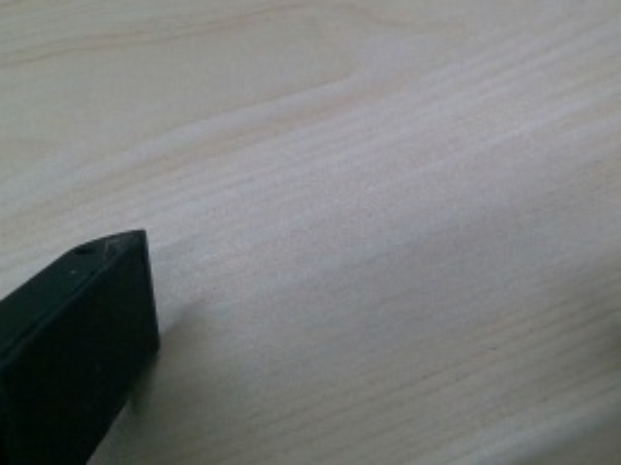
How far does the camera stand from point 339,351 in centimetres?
10.1

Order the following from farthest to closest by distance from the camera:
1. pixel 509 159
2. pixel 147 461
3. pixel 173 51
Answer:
pixel 173 51 > pixel 509 159 > pixel 147 461

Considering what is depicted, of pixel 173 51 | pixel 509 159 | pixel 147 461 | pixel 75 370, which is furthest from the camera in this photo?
pixel 173 51

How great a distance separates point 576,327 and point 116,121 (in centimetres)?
11.4

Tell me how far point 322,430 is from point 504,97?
3.50 inches

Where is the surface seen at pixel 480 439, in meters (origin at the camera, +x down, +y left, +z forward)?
(0.037, -0.031, 0.092)

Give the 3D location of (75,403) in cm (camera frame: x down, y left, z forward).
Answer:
(2.2, 3.0, 7.0)

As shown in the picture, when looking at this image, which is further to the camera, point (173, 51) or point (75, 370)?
point (173, 51)

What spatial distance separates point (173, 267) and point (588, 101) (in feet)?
0.346

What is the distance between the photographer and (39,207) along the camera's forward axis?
12.1 cm

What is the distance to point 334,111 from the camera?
0.127 m

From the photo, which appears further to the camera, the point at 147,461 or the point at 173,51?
the point at 173,51

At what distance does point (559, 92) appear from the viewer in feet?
0.409

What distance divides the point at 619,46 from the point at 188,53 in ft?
0.373

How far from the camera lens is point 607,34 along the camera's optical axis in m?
0.132

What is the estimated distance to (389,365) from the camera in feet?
0.324

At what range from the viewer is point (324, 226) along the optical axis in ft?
0.371

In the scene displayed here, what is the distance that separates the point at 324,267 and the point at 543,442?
5.3cm

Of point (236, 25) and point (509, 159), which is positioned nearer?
point (509, 159)

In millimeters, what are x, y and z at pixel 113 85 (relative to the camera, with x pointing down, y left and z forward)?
(-37, 50, 136)

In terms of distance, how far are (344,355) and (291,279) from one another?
19 mm

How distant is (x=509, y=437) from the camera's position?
0.299 feet

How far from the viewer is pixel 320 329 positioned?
0.103 meters
